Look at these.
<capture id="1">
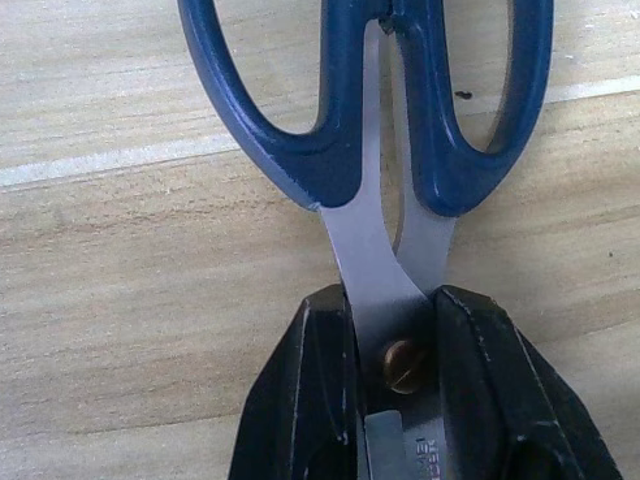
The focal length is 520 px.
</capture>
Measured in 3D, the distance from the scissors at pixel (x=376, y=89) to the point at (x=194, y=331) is seven centimetres.
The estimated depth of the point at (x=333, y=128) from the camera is nine centimetres.
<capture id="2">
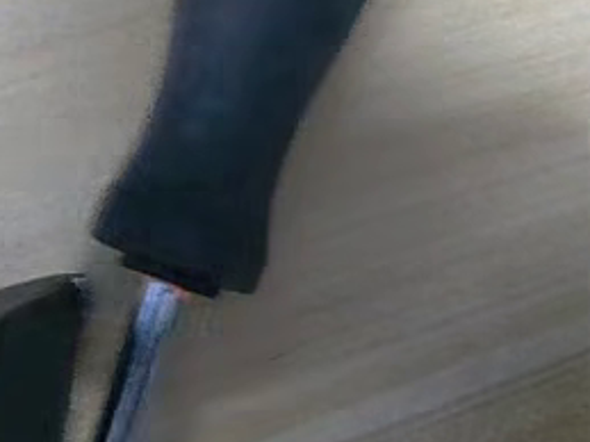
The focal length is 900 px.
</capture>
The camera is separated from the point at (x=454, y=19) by twelve centimetres.
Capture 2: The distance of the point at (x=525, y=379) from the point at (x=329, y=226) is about three centimetres.
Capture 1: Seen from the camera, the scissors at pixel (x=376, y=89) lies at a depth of ten centimetres.
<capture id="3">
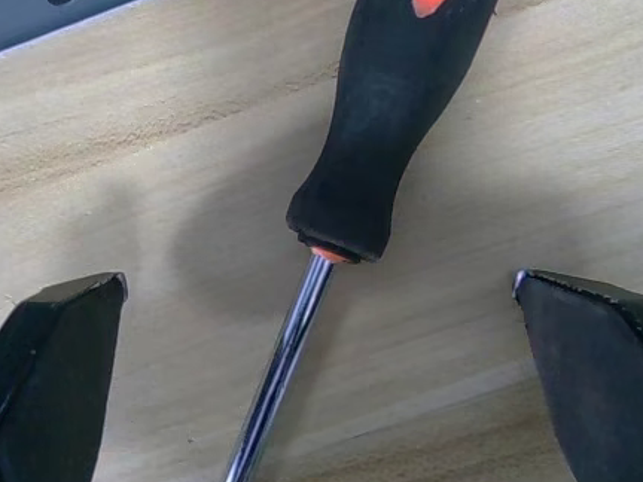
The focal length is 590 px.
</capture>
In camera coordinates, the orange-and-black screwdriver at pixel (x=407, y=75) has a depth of ten centimetres.
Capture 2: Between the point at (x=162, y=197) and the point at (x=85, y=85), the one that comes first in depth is the point at (x=162, y=197).
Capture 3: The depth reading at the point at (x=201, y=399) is twelve centimetres.
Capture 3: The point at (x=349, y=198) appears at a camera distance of ten centimetres.
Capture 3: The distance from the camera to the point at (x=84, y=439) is eight centimetres.
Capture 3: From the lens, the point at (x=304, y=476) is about eleven centimetres away.
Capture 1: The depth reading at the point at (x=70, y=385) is twelve centimetres.
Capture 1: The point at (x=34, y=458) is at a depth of eleven centimetres.
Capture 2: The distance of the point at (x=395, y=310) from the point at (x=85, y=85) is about five centimetres.
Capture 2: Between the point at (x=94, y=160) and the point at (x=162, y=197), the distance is two centimetres.
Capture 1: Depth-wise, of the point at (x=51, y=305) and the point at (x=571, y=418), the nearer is the point at (x=571, y=418).
